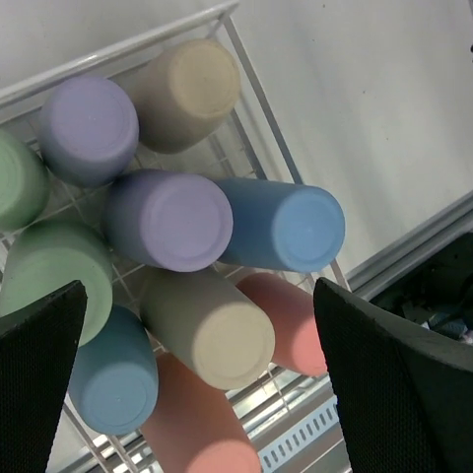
The arm nudges the blue cup near x=112, y=388 directly toward the beige cup near x=202, y=319. In which image direction does the blue cup near x=112, y=388 move, right or left? Answer: right
If pixel rows were numbered from the bottom of the photo upward, which of the purple cup near x=168, y=219 or the beige cup near x=202, y=319 would sit on a lower-numbered row? Answer: the beige cup
Putting the beige cup near x=202, y=319 into the spot the blue cup near x=112, y=388 currently occupies means moving it which way in the image, right or left? Answer: left
